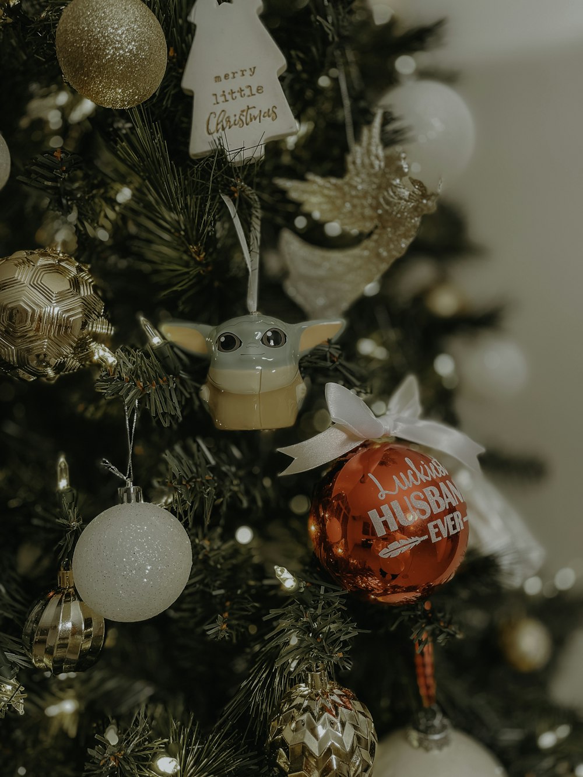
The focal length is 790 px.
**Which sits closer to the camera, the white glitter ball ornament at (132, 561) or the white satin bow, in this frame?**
That would be the white glitter ball ornament.

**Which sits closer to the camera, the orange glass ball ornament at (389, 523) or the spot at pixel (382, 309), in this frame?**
That would be the orange glass ball ornament at (389, 523).

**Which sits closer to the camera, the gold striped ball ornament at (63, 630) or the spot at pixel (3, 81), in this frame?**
That would be the gold striped ball ornament at (63, 630).

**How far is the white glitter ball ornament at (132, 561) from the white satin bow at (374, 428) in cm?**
It's about 15 centimeters.

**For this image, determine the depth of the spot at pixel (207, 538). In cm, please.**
Close to 46 centimeters.

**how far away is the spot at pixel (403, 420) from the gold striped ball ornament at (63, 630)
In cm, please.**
About 22 centimeters apart.

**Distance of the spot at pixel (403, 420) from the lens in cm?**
47 centimeters or so.

